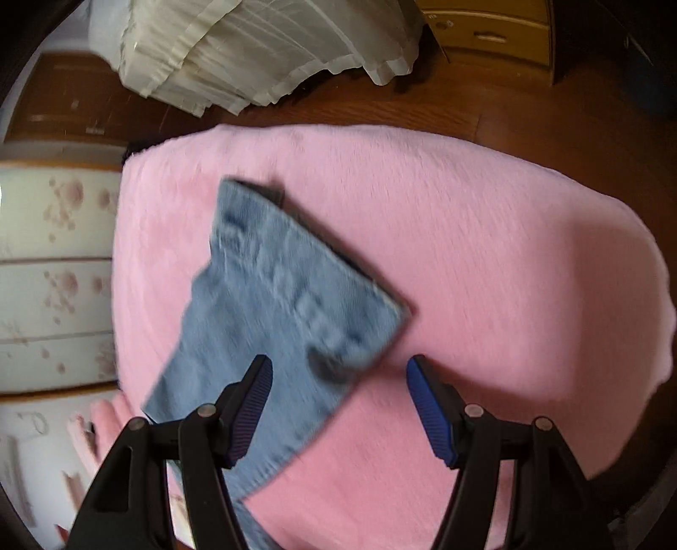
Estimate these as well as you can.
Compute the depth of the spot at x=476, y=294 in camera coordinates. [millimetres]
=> 102 millimetres
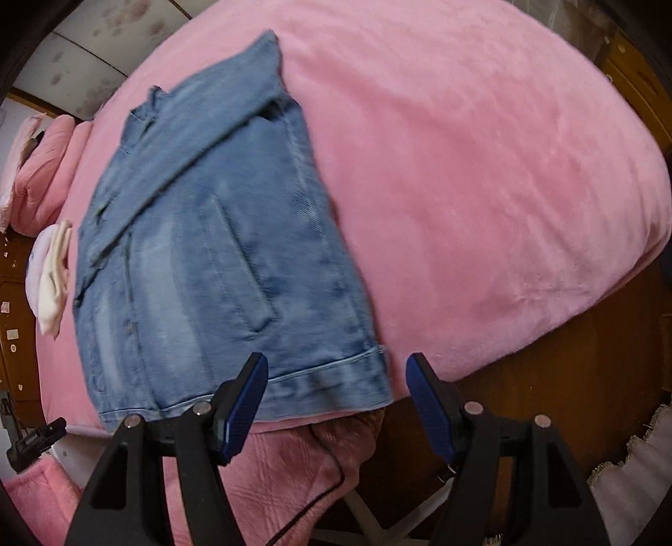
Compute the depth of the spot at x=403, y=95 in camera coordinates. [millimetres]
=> 147 millimetres
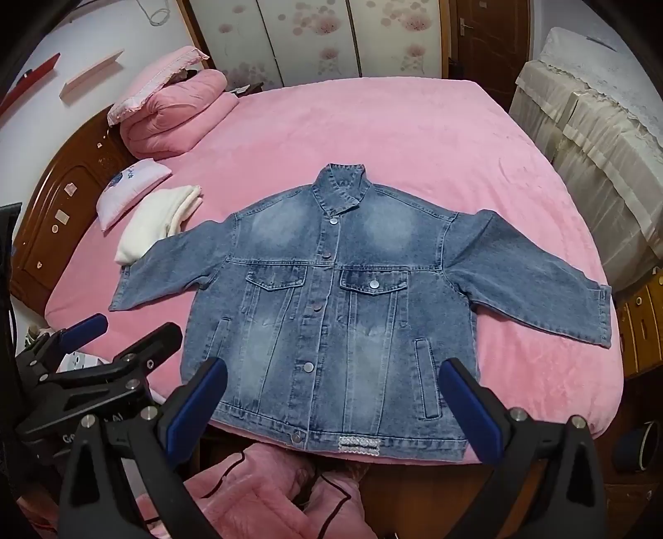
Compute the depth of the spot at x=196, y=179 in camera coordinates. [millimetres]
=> 761 millimetres
